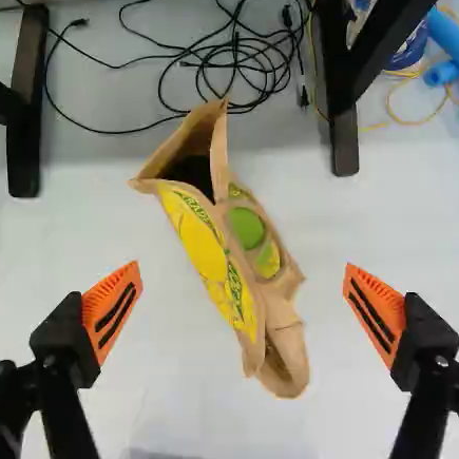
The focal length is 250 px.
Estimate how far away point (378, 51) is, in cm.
48.6
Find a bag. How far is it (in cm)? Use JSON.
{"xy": [250, 276], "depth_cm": 39.6}
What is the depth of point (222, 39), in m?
0.77
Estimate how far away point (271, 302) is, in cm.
39.8
